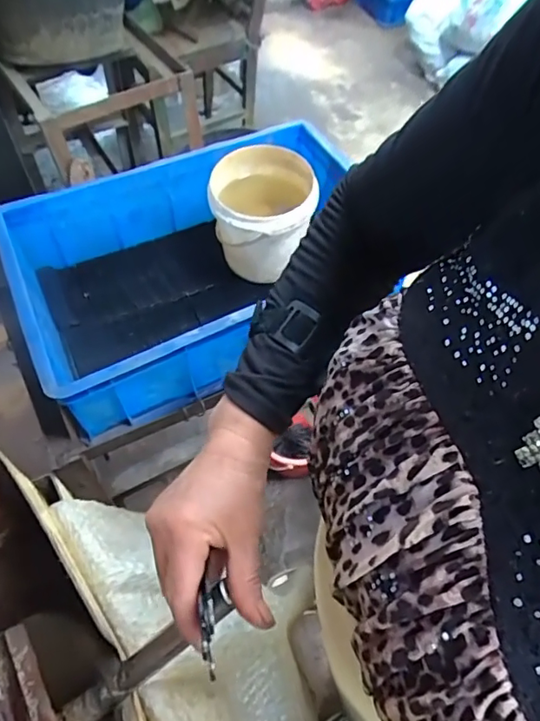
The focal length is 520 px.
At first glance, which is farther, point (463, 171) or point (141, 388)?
point (141, 388)

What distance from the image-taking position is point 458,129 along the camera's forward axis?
33.3 cm

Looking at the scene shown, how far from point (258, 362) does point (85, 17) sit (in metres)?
1.239

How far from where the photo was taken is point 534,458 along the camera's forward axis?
199mm

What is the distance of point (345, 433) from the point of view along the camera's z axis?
0.855 ft

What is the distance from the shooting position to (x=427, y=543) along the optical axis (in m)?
0.217

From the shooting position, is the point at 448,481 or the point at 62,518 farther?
the point at 62,518

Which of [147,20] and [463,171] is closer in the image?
[463,171]

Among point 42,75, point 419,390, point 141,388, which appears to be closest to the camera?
point 419,390

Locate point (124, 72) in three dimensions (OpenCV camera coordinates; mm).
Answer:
(-444, -879, 1586)

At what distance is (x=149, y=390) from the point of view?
679 millimetres

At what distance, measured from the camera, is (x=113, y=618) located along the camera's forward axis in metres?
0.482

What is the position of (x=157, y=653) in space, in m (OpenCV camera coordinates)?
(-0.076, 0.199, 0.352)

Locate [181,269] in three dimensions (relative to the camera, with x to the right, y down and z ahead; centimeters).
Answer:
(-15.2, -15.6, 89.3)

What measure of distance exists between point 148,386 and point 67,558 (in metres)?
0.231

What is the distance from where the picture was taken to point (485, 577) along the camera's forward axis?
19.9cm

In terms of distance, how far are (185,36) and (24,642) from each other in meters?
1.905

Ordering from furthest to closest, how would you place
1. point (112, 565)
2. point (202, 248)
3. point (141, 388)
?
point (202, 248) → point (141, 388) → point (112, 565)

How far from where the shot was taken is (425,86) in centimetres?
255.4

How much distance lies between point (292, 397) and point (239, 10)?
1944mm

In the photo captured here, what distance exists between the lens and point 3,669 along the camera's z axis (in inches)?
15.02

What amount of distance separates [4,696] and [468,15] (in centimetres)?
287.4

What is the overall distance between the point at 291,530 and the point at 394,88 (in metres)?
2.247
